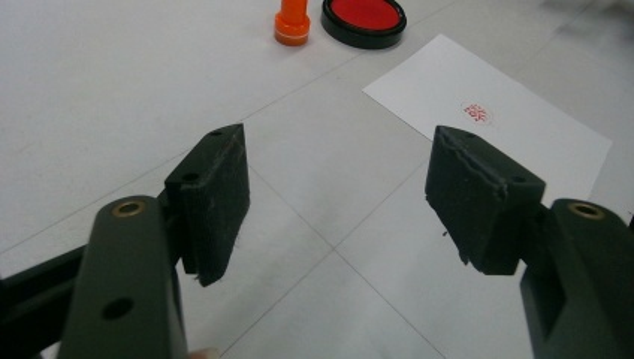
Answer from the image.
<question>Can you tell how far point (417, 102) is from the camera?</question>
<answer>22.2 centimeters</answer>
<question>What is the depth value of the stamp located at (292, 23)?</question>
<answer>22.9 centimeters</answer>
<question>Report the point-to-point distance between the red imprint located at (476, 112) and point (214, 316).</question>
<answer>20.5 centimeters</answer>
